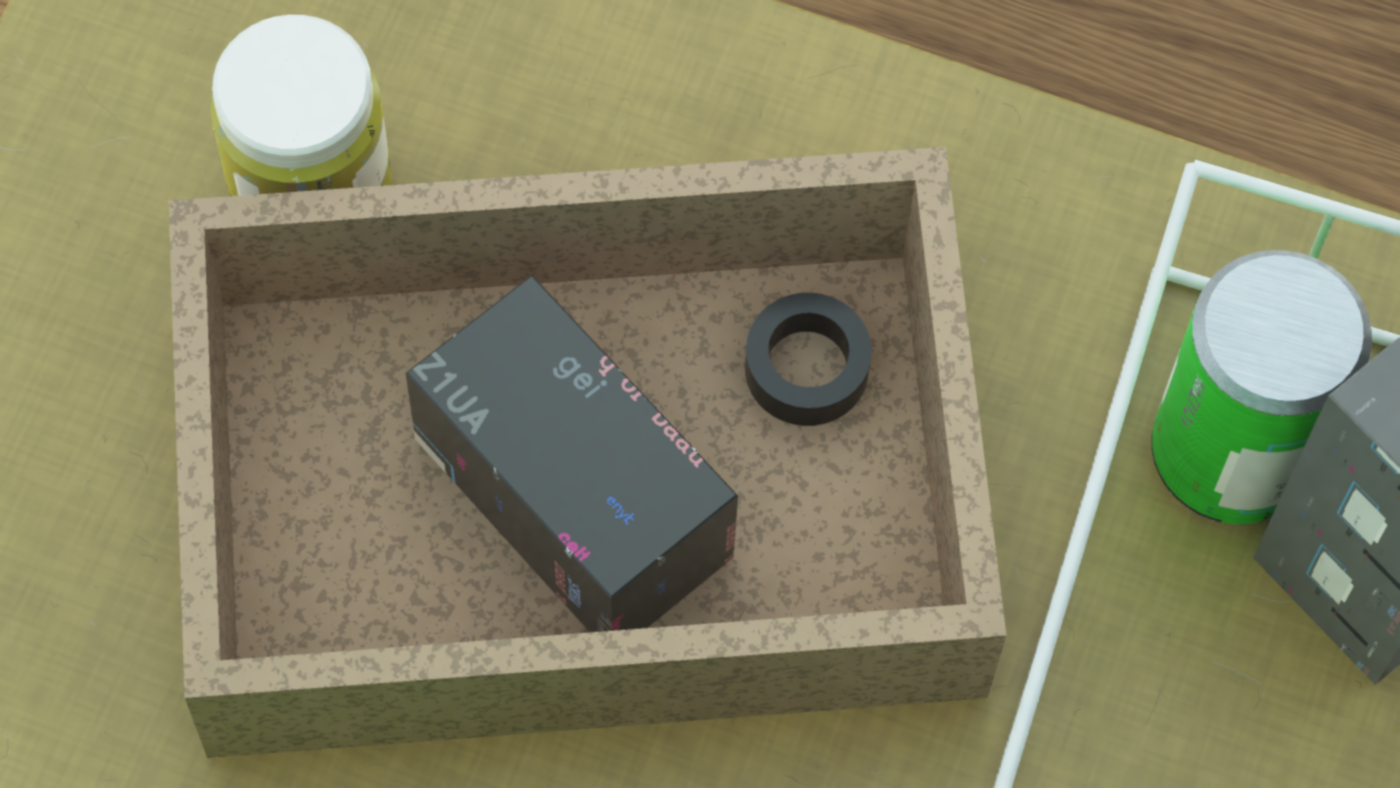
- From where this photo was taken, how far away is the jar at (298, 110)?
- Maybe 4.5 feet.
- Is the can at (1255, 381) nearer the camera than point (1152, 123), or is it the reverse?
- The can at (1255, 381), it seems.
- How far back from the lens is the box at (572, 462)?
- About 4.4 feet.
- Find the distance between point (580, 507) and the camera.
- I'd estimate 4.4 feet.
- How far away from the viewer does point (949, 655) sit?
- The camera is 4.4 feet from point (949, 655).
